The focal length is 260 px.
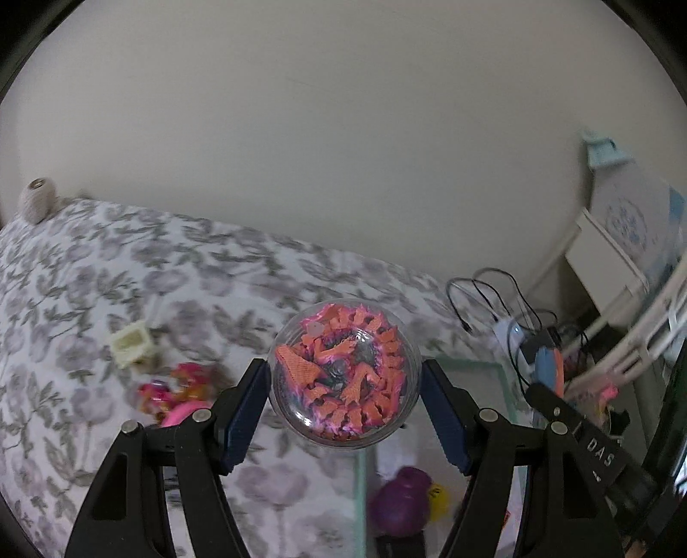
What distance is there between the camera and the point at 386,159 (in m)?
0.374

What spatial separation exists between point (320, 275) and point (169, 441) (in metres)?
0.346

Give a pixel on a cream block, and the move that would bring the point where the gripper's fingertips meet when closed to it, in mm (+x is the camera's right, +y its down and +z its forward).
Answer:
[130,343], offset (-223, 17, 79)

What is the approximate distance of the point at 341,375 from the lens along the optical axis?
104 millimetres

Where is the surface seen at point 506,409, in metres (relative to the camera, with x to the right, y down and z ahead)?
(0.236, 0.165, 0.302)

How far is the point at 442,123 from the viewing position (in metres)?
0.323

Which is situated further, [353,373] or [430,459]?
[430,459]

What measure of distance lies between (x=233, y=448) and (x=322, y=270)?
0.350 m

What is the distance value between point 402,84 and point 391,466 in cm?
49.1

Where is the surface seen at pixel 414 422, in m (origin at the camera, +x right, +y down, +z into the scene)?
(0.084, 0.149, 0.275)

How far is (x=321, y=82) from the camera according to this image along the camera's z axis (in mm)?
288

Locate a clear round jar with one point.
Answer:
[343,407]

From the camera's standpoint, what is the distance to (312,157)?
14.62 inches

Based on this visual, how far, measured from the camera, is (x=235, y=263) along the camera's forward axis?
36.3cm

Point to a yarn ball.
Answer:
(37,201)

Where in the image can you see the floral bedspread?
(86, 279)

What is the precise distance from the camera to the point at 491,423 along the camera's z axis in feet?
0.214

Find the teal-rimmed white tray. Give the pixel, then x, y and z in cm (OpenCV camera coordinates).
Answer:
(466, 365), at (17.4, 9.9, 33.2)

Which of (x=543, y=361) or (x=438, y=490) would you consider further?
(x=438, y=490)

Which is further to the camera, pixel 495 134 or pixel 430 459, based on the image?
pixel 495 134

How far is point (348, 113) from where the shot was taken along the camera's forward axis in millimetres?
323

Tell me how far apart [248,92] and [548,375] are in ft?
1.630
